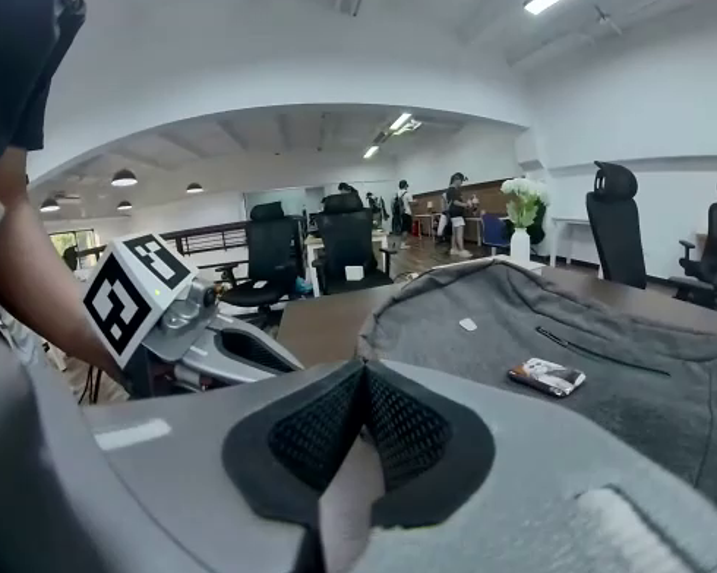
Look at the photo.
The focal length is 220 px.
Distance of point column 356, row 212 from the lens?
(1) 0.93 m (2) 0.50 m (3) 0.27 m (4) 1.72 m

4

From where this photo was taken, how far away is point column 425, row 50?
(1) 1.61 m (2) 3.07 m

1

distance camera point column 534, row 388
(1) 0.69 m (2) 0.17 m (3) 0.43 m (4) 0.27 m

2

